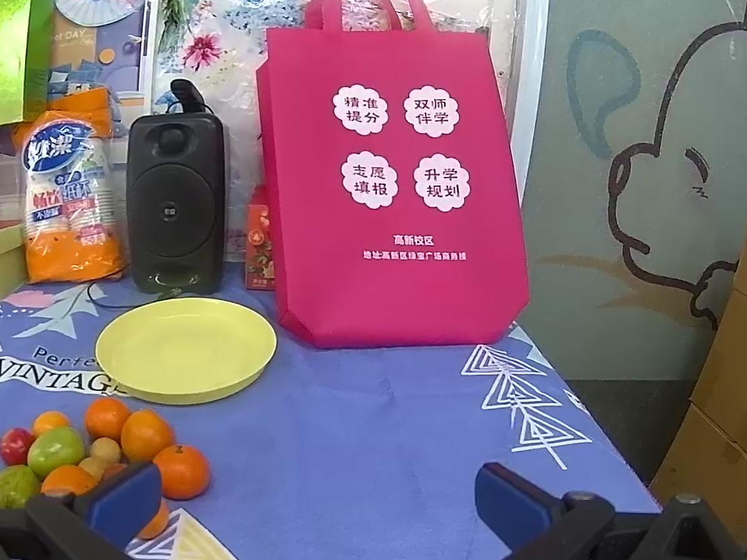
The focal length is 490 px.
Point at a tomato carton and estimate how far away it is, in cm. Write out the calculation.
Pixel: (257, 230)
Edge pixels: (259, 186), (259, 289)
Size in pixels = 289 − 186 = 103 px
True size ≈ 13.5 cm
Distance from the camera = focal length × true size / size in pixels = 490 × 13.5 / 103 = 64.2 cm
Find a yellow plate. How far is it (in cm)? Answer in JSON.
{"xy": [184, 349], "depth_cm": 50.2}
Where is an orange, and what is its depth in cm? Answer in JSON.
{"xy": [184, 468], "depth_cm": 31.5}
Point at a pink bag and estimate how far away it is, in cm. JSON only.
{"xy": [385, 140], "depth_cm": 55.0}
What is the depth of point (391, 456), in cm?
37.8
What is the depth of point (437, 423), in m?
0.42
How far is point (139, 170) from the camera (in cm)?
55.3
